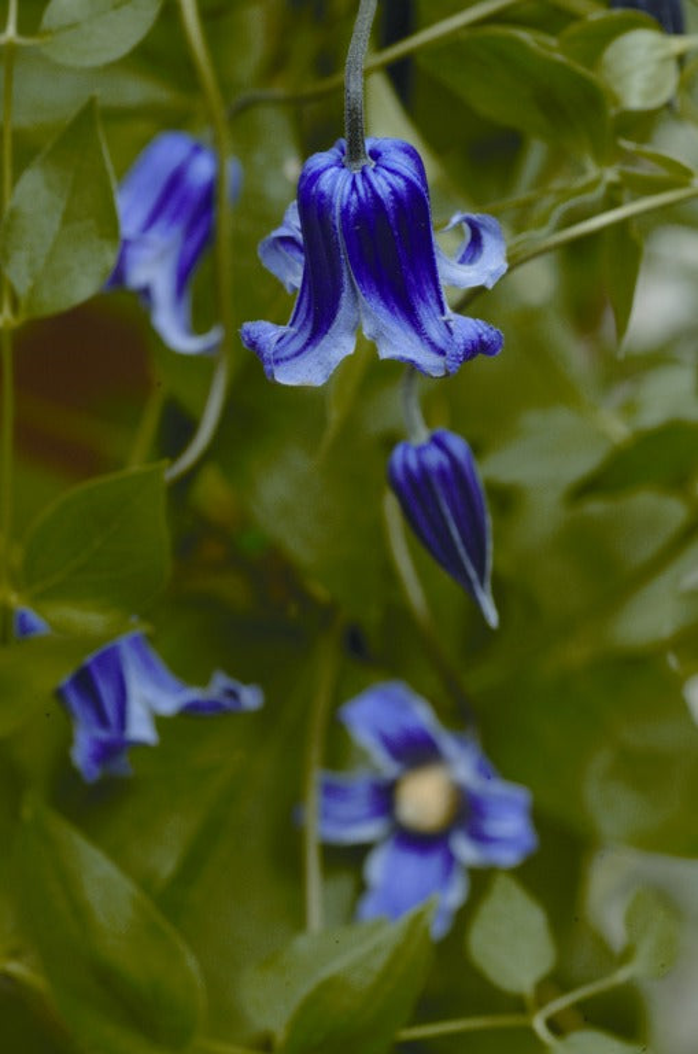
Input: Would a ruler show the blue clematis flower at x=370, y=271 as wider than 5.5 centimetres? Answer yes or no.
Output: No.
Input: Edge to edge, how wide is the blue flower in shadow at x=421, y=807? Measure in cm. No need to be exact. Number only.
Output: 5
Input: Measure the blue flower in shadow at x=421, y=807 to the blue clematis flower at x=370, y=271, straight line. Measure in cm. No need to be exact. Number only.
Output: 17
